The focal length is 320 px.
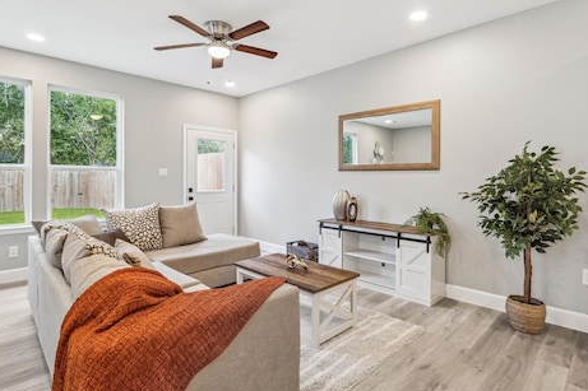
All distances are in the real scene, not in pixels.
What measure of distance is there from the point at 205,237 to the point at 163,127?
2.14m

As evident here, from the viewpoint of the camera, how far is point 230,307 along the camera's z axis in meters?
1.39

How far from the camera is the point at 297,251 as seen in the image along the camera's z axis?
437cm

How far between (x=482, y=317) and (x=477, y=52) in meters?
2.50

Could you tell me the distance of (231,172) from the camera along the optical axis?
586cm

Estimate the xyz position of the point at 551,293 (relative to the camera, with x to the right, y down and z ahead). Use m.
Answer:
(2.20, 0.83, 2.76)

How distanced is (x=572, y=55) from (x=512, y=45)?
0.47m

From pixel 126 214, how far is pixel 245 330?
2531mm

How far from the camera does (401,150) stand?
12.2ft

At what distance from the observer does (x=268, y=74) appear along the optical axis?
460cm

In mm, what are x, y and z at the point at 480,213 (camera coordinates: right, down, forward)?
(1820, 165, 3126)

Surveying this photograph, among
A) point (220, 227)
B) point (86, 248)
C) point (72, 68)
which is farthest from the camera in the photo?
point (220, 227)

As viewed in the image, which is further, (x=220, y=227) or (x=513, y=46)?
(x=220, y=227)

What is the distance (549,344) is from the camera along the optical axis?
245 cm

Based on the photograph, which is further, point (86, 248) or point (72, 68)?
point (72, 68)

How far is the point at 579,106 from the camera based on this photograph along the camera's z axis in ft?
8.43

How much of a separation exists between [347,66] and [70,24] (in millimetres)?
3115

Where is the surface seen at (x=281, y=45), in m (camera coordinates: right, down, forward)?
(-0.14, -1.71, 3.56)

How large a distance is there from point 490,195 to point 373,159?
5.02 ft

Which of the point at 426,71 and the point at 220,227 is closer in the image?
the point at 426,71

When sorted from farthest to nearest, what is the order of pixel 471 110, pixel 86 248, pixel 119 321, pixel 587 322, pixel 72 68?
pixel 72 68 > pixel 471 110 > pixel 587 322 > pixel 86 248 > pixel 119 321

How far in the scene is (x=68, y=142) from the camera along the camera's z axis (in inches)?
168

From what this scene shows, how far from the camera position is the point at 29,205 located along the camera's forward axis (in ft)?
13.0
